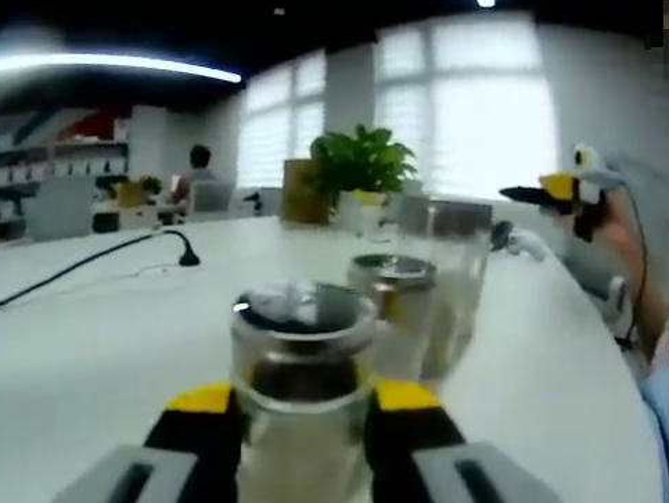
If I'm looking through this camera, how far away is the potted plant at pixel (360, 171)? 93 cm
The surface at (223, 135): how much farther than the surface at (425, 147)? 198 cm
Is it the surface at (269, 338) or the surface at (190, 232) that's farther from the camera? the surface at (190, 232)
Depth estimate for the surface at (439, 171), please. 232 cm
Camera distance of the surface at (291, 139)? 340 cm
